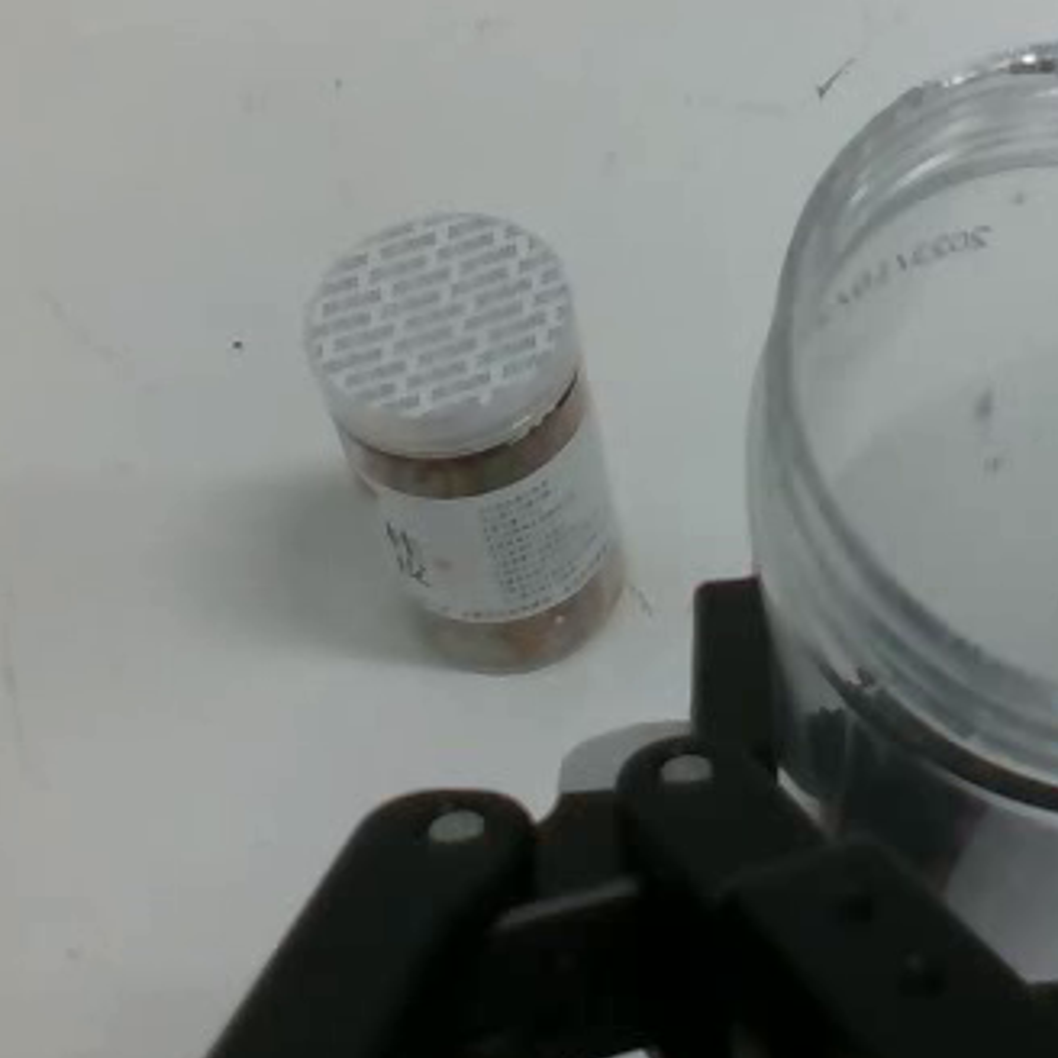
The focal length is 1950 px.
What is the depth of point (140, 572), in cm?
56.3
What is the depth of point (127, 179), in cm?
65.7
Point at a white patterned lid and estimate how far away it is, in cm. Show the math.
Position in the image: (437, 327)
Opposite edges: (309, 361), (569, 310)
Size in pixels = √((569 - 309)² + (361 - 310)²) = 265 px
True size ≈ 6.1 cm
Depth = focal length · true size / size in pixels = 1950 · 6.1 / 265 = 44.9 cm
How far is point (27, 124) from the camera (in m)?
0.67
